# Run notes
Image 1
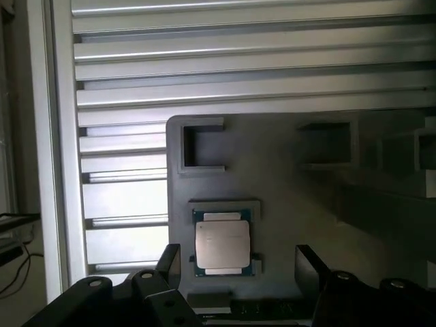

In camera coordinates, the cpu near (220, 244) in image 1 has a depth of 20.5cm.
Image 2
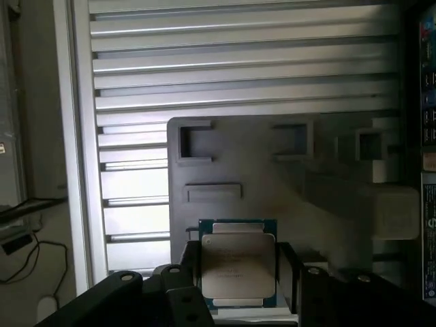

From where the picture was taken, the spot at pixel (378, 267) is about 28.9cm away.
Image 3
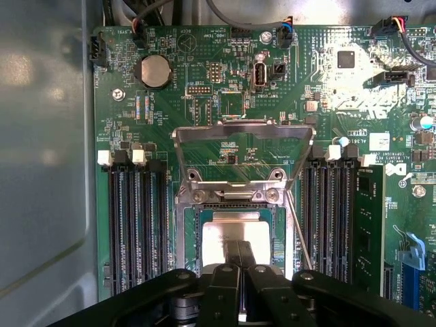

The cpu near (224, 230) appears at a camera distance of 16.8cm.
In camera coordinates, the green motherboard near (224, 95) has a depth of 17.3cm.
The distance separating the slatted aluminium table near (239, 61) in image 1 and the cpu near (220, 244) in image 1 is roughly 15.0cm.
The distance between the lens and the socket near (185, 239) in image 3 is 17.4cm.
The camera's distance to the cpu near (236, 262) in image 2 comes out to 13.8cm.
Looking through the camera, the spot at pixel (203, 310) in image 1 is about 19.8cm away.
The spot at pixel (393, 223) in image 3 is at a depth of 17.6cm.
